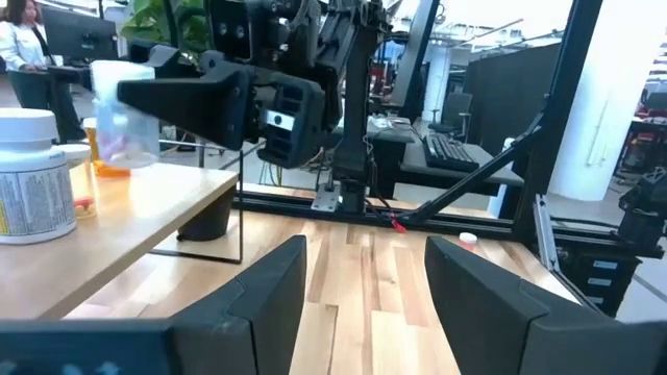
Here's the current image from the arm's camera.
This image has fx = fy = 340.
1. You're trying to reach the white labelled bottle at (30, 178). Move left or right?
Hmm, left.
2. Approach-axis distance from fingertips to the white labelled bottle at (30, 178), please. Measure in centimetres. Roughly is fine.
About 12 cm, forward only.
